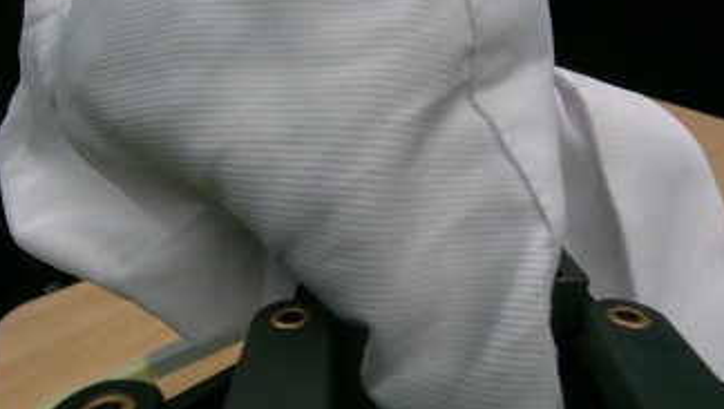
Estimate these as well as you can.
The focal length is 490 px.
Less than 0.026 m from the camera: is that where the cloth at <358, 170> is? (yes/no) no
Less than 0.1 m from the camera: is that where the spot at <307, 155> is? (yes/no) yes
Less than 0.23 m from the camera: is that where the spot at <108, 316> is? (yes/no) no
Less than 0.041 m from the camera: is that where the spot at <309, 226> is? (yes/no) no
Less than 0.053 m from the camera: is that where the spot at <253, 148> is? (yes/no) no
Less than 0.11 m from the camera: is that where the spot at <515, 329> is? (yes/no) yes
